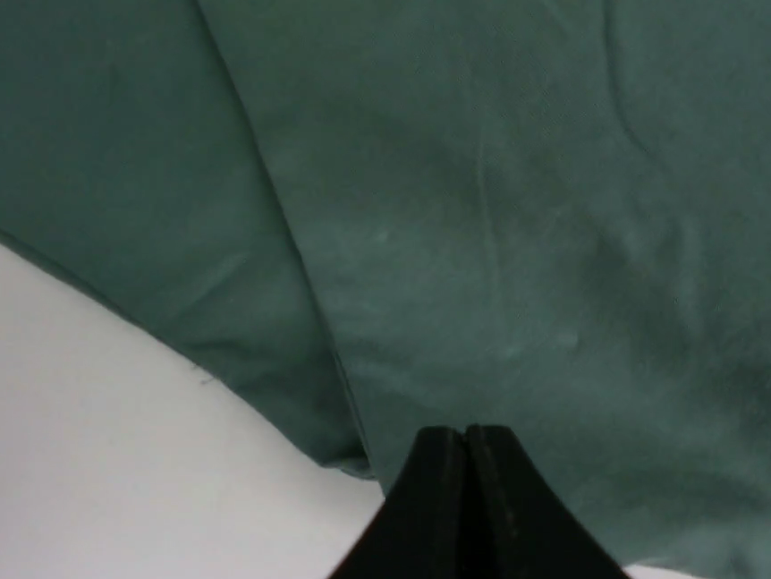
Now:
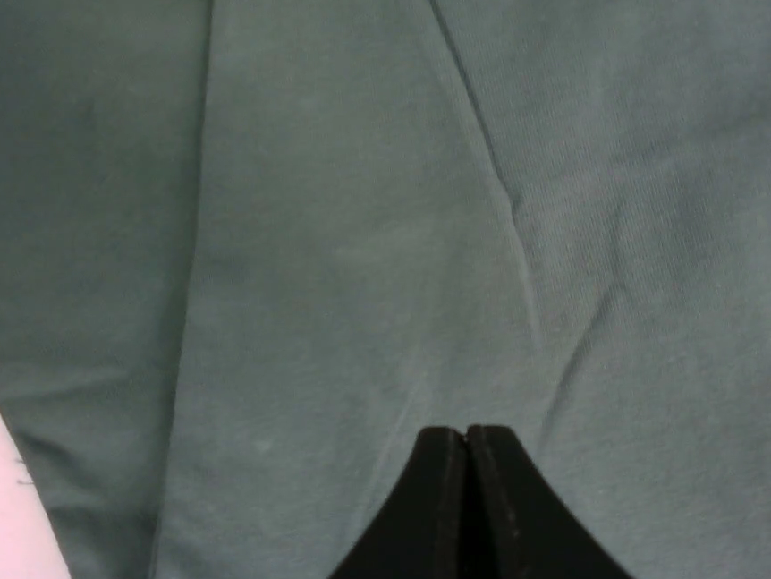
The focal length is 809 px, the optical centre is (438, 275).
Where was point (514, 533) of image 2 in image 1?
on the gripper
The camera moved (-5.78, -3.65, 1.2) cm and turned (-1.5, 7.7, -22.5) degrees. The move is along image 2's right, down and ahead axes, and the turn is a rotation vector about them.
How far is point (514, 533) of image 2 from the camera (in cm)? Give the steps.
Match in image 1: it moves with the camera, so can't triangulate
Estimated depth ≈ 8.4 cm
